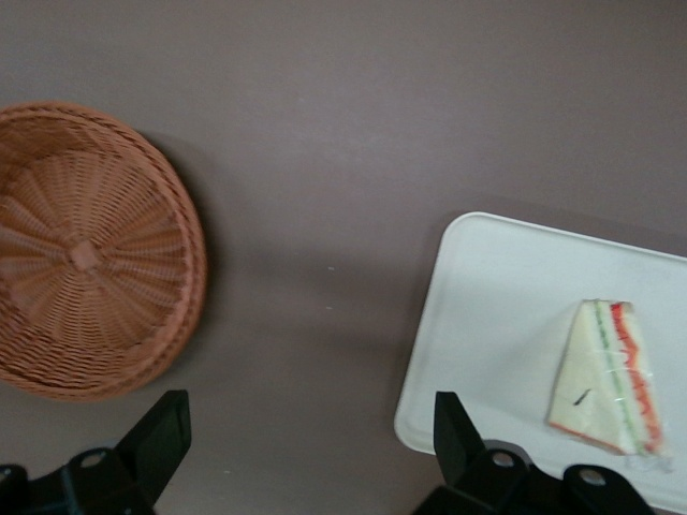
How much distance separates the camera from the point at (377, 90) (cm)? Just the number.
40.6
Is the camera more than 70 cm away from the tray at pixel (483, 322)? Return a boolean.
false
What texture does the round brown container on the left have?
Woven, like wicker
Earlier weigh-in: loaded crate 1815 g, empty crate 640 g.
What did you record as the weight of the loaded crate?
The loaded crate weighed 1815 g.
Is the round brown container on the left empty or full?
The round brown container is empty.
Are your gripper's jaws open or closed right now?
My gripper's jaws are open.
Is the point at (461, 155) more in the foreground than the point at (205, 440)? Return a boolean.
true
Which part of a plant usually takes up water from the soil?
The roots usually take up water from the soil.
